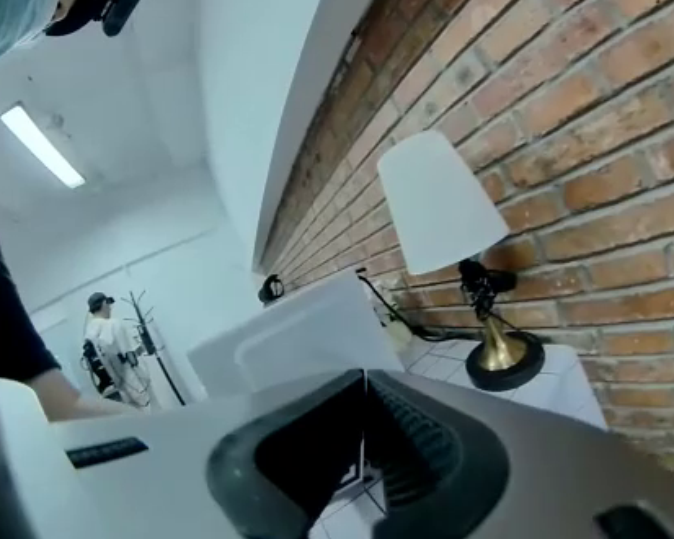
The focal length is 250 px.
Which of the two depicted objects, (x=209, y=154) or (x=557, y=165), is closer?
(x=557, y=165)

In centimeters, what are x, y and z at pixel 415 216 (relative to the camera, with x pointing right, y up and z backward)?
(10.2, 6.9, -30.7)

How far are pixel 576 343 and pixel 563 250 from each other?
16.8cm

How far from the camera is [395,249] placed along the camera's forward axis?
628mm

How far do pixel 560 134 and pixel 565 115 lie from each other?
0.026 meters

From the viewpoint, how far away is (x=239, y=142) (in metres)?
1.082

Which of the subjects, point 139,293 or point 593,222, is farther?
point 139,293

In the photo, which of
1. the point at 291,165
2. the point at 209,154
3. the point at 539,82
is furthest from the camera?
the point at 209,154

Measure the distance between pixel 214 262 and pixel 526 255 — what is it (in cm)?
312.9

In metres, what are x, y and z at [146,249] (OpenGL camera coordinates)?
(-2.335, 0.212, -2.657)

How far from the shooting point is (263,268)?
2968 mm

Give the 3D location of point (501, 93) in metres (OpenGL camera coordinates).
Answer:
(0.229, 0.247, -0.254)

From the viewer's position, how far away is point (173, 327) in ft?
8.646

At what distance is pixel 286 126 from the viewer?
2.047 ft

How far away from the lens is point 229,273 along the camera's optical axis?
2.931m

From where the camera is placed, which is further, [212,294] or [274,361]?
[212,294]

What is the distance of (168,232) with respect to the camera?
108.96 inches

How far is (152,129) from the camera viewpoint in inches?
79.27

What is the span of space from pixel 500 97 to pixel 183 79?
2480mm

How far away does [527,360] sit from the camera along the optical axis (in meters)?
0.298

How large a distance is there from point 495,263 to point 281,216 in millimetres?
1240

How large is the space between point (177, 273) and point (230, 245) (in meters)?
0.731

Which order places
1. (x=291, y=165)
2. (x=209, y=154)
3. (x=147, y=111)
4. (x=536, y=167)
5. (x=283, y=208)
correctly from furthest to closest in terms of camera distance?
(x=209, y=154)
(x=147, y=111)
(x=283, y=208)
(x=291, y=165)
(x=536, y=167)
